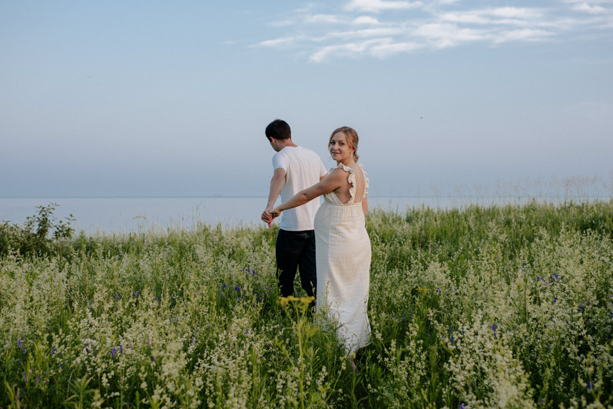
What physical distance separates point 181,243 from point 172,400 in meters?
6.28

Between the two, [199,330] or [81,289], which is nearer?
[199,330]

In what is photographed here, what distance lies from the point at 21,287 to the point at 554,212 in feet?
32.1

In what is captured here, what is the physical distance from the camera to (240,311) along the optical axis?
3553 mm

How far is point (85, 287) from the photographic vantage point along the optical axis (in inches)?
218

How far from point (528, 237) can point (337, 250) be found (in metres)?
5.43

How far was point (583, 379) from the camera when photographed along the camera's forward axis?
2.90 meters

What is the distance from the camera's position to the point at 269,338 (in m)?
4.09

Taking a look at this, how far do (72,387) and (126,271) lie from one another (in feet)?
11.6

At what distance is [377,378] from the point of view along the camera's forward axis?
129 inches

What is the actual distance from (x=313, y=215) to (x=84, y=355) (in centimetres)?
287

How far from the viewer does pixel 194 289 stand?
4156 millimetres

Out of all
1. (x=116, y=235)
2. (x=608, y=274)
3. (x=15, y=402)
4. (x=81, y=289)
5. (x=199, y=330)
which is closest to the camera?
(x=15, y=402)

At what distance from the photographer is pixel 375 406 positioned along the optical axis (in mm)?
3129

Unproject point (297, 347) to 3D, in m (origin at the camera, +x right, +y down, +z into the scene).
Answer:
(-0.08, 1.26, 3.59)

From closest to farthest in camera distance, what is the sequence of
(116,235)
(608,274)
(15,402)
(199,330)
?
(15,402), (199,330), (608,274), (116,235)

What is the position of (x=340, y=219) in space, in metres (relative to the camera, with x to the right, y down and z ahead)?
(0.33, 0.15, 4.02)

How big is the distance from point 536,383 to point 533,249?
3734mm

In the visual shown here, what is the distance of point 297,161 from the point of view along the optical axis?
502 cm

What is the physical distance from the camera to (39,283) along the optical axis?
557cm

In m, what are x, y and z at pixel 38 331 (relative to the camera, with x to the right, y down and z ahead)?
(-2.12, 1.01, 3.21)

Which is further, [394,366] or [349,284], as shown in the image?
[349,284]

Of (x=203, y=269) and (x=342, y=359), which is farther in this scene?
(x=203, y=269)
